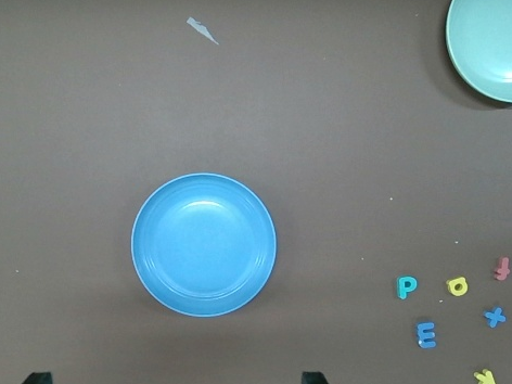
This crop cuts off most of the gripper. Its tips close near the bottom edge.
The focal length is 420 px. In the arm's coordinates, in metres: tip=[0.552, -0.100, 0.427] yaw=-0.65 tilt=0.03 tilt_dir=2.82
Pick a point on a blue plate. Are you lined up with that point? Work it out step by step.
Blue plate: pixel (203, 233)
Where the gripper would land: (205, 237)
Gap right in the picture ≈ -0.004 m
Gap up in the picture ≈ 0.006 m
Picture right, in the arm's axes = (cos(yaw), sin(yaw)) = (cos(-0.65), sin(-0.65)) = (0.796, -0.605)
Picture up, in the arm's axes = (-sin(yaw), cos(yaw)) = (0.605, 0.796)
Move = gap right · picture right + gap up · picture up = -0.004 · (0.796, -0.605) + 0.006 · (0.605, 0.796) = (0.000, 0.007) m
New position = tip + move = (0.552, -0.100) + (0.000, 0.007) = (0.552, -0.093) m
Distance to move = √(0.000² + 0.007²) = 0.007 m
Lined up (within 0.02 m)? 0.007 < 0.02, so yes
